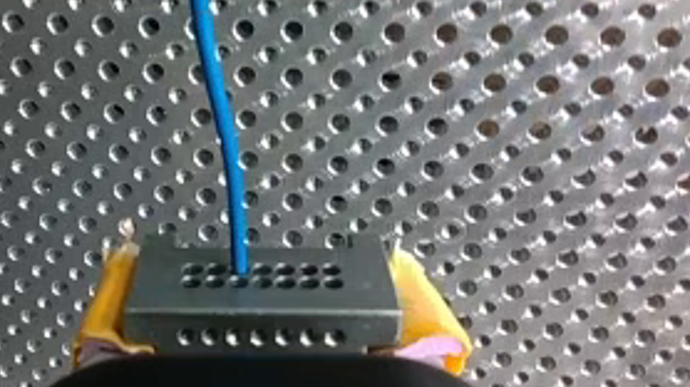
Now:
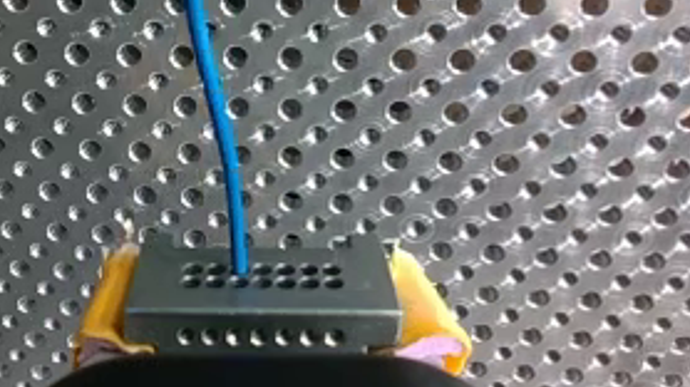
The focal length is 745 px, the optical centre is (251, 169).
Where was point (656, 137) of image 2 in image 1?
[667, 153]
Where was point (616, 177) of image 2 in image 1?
[632, 188]
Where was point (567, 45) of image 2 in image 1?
[587, 72]
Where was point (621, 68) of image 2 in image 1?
[637, 92]
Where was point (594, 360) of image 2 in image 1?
[610, 353]
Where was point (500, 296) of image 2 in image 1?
[525, 293]
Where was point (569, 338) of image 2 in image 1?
[588, 332]
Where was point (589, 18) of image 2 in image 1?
[607, 49]
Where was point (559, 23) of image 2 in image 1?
[581, 54]
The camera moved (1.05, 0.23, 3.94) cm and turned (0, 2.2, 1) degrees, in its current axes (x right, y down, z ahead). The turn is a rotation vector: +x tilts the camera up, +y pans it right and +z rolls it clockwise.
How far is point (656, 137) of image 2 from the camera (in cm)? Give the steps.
Match in image 1: (667, 153)
Lens distortion: small
Without the rotation = (667, 153) rotated by (0, -2.2, -1) degrees = (630, 146)
Disparity in x = 630 - 656 = -26 px
Pixels from centre = 630 - 251 = 379 px
Depth = (focal length * move right - pixels from centre * move ahead) / disparity = (745 * 1.05 - 379 * 3.94) / (-26) = (782.25 - 1493.26) / (-26) = -711.01 / (-26) = 27.3 cm
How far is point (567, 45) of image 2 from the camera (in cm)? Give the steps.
Match in image 1: (587, 72)
Lens distortion: small
Without the rotation = (587, 72) rotated by (0, -2.2, -1) degrees = (551, 68)
Disparity in y = 68 - 45 = 23 px
Pixels from centre = 68 - 169 = -101 px
Depth = (focal length * move down - pixels from centre * move ahead) / disparity = (745 * 0.23 - (-101) * 3.94) / 23 = (171.35 - (-397.94)) / 23 = 569.29 / 23 = 24.8 cm
